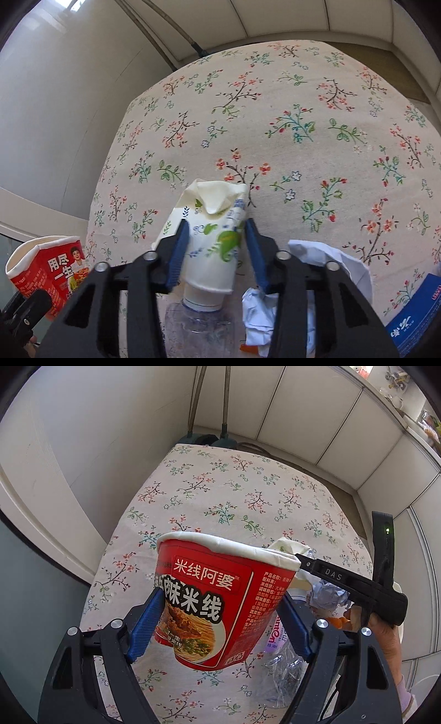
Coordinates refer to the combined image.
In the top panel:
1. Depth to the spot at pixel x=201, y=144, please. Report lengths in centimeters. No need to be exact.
Depth: 19 centimeters.
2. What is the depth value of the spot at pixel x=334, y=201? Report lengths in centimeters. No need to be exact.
Depth: 12 centimeters.
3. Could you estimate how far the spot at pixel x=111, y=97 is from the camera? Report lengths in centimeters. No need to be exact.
I'd estimate 44 centimeters.
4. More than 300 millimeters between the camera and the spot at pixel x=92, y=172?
yes
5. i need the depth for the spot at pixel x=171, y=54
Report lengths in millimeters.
701 millimeters from the camera.
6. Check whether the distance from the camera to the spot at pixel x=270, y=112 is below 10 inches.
yes
